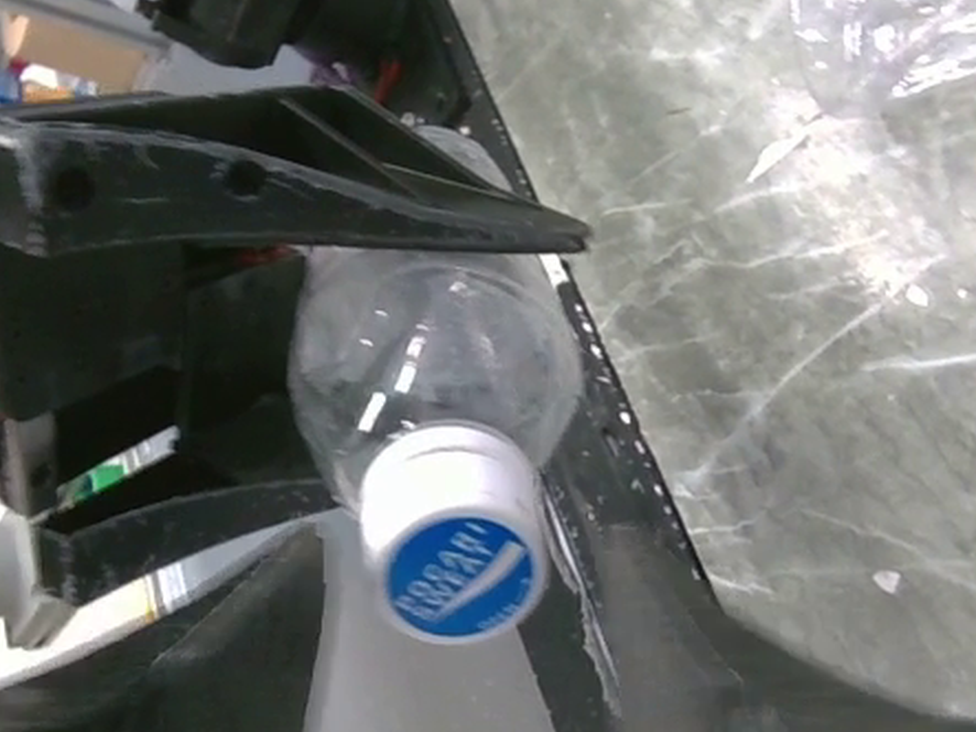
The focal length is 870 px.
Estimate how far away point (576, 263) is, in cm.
43.7
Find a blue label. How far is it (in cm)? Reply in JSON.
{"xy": [463, 572], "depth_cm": 13.6}
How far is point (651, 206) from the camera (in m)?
0.40
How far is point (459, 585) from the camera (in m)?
0.14
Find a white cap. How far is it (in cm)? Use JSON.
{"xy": [448, 499], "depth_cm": 13.3}
